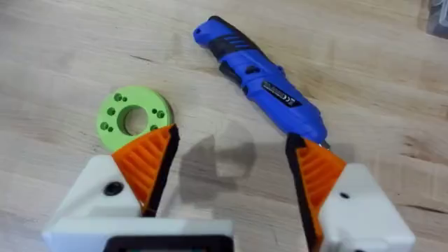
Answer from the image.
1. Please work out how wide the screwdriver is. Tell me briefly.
Width-wise, the screwdriver comes in at 5.5 cm.
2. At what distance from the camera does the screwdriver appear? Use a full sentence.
The photo places the screwdriver at a depth of 29.6 cm.
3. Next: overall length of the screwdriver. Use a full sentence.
Measured along its longest side, the screwdriver is about 20.3 cm.
